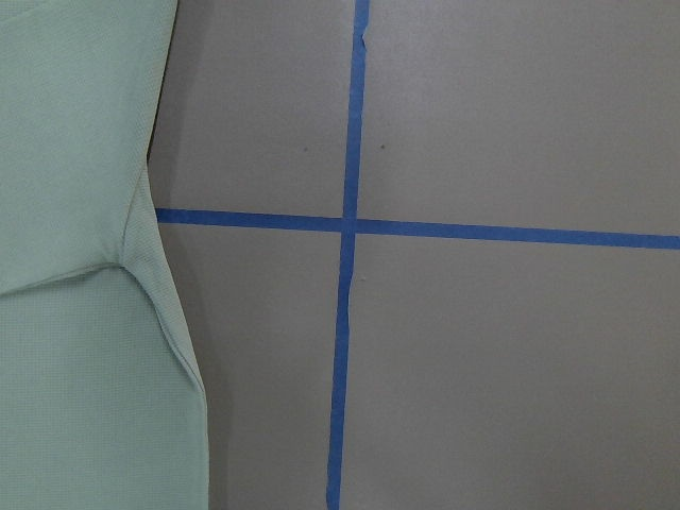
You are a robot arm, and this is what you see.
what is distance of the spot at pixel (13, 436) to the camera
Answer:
33.3 centimetres.
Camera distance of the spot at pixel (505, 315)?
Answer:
35.4 centimetres.
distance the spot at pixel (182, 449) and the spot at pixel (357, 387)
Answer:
12.9 centimetres.
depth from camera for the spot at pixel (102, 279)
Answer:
34.0 centimetres.
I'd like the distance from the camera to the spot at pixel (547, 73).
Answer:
35.6 centimetres.
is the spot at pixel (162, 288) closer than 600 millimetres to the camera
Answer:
Yes.
